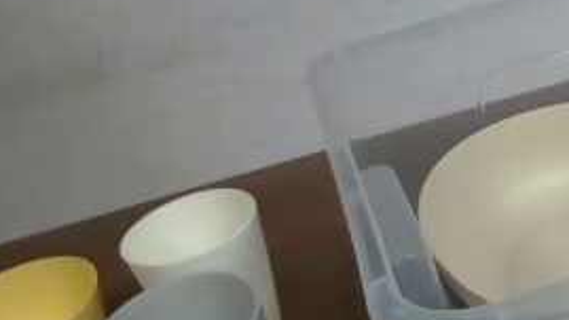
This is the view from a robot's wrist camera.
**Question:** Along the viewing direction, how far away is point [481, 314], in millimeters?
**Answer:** 166

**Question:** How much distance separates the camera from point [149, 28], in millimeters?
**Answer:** 594

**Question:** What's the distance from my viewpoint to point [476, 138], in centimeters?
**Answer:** 37.9

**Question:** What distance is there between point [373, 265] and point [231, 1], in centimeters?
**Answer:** 42.7

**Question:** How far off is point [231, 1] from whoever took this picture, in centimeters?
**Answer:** 58.5

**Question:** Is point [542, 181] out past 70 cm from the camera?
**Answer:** no

